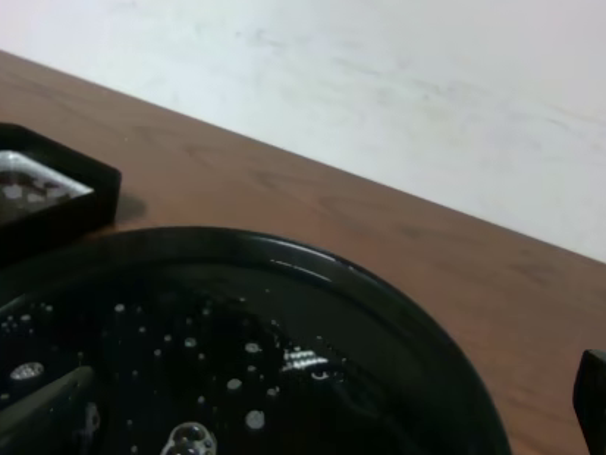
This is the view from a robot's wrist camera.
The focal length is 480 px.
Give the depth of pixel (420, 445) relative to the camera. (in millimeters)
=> About 285 mm.
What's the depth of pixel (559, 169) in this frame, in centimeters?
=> About 51.4 cm.
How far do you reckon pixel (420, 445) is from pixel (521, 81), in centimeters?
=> About 39.4 cm.
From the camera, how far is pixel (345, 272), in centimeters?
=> About 40.7 cm.
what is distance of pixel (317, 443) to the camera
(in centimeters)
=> About 27.6 cm.
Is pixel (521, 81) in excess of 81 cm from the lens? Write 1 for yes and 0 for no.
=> 0
